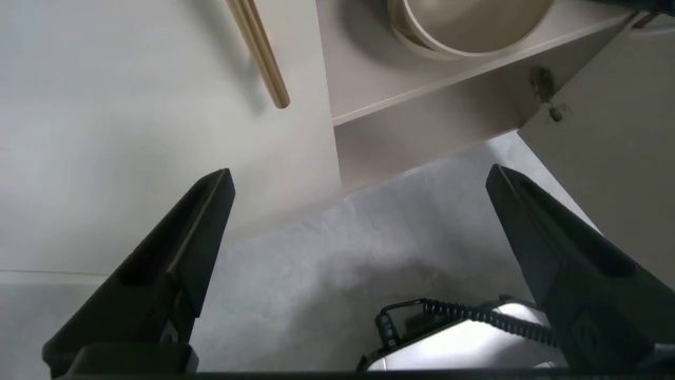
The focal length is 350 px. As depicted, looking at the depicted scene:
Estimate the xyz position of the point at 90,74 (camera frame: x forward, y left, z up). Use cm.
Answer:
(19.0, 13.8, 6.7)

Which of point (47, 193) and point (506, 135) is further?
point (506, 135)

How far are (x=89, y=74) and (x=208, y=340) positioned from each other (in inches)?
26.25

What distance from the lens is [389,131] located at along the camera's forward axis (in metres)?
0.710

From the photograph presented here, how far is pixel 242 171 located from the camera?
388mm

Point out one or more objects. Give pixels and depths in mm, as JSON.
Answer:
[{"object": "wooden bar handle", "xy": [258, 53], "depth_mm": 188}, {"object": "grey floor", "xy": [369, 253], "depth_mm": 759}]

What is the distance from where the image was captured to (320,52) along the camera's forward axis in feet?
0.833

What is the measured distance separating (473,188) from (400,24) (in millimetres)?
498

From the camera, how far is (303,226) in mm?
781

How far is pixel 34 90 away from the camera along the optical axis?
0.185 meters

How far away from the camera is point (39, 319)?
494 millimetres

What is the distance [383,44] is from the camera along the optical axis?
432 mm

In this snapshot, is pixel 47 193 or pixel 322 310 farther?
pixel 322 310

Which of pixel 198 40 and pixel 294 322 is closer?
pixel 198 40

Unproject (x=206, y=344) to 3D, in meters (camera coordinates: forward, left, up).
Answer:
(0.723, 0.276, -0.316)

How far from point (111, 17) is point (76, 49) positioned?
0.089 feet

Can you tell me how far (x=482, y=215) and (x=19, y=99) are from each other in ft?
2.550

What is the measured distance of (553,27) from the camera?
40.8 centimetres
